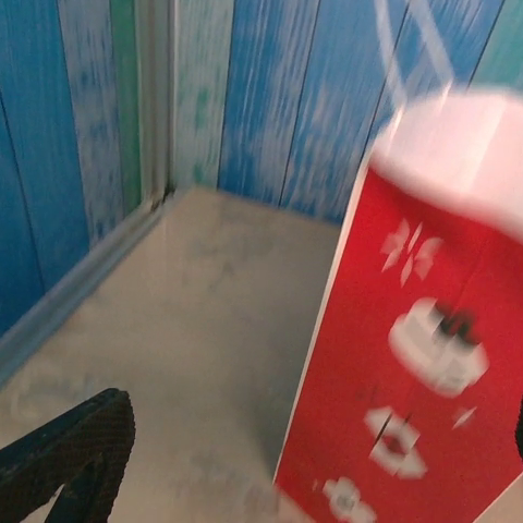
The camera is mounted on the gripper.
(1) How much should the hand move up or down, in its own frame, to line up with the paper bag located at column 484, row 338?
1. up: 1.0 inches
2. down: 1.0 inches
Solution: 2. down: 1.0 inches
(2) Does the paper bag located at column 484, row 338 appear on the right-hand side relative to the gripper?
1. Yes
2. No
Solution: 1. Yes
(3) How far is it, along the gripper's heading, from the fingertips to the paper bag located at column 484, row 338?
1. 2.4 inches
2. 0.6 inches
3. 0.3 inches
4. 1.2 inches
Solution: 1. 2.4 inches
